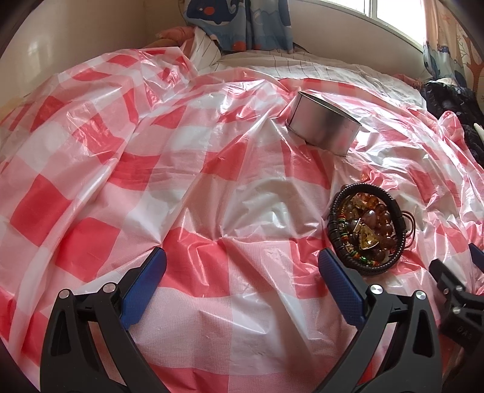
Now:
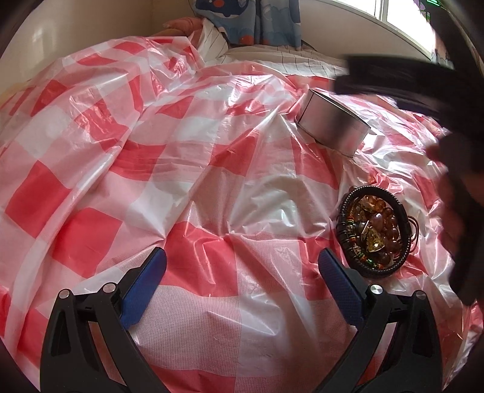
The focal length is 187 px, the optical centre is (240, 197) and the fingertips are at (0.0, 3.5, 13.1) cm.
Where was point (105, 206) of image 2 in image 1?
[104, 215]
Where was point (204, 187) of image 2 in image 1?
[196, 194]
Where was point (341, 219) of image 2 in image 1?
[332, 218]
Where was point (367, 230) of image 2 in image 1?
[358, 228]
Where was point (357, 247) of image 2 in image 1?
[349, 245]
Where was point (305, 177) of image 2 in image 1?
[295, 179]
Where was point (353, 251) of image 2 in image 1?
[346, 250]
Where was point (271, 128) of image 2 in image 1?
[261, 132]
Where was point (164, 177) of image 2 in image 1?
[159, 186]
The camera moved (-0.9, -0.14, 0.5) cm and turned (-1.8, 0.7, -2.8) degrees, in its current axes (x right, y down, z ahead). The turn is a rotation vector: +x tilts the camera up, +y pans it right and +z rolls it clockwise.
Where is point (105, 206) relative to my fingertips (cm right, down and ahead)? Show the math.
Same point in image 1: (104, 215)
Lens distortion: too large to triangulate
Estimated depth ≈ 12.1 cm
Right of the camera ≈ -10.9 cm
Down from the camera ≈ 0.7 cm
Offset = (right, down, depth) - fingertips = (-10.9, 0.7, 12.1) - (0.0, 3.5, 13.1) = (-10.9, -2.8, -1.0) cm
Between the fingers? no
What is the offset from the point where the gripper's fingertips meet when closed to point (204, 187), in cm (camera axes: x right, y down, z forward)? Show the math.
Same point in image 1: (196, 194)
Lens distortion: small
Corrected for the turn = (196, 194) rotated by (1.8, -0.7, 2.8) degrees = (194, 186)
Shift in x = 194 - 204 = -10 px
Pixels from centre = 194 - 240 = -46 px
Depth = (focal length * move right - pixels from centre * move ahead) / shift = (187 * (-0.9) - (-46) * 0.5) / (-10) = (-168.3 - (-23)) / (-10) = -145.3 / (-10) = 14.5 cm
Right of the camera = (x - centre x) * depth / focal length = (204 - 240) * 14.5 / 187 = -2.8 cm
Down from the camera = (y - centre y) * depth / focal length = (187 - 197) * 14.5 / 187 = -0.8 cm
Offset = (right, down, depth) - fingertips = (-2.8, -0.8, 14.5) - (0.0, 3.5, 13.1) = (-2.8, -4.3, 1.4) cm
Between the fingers? no
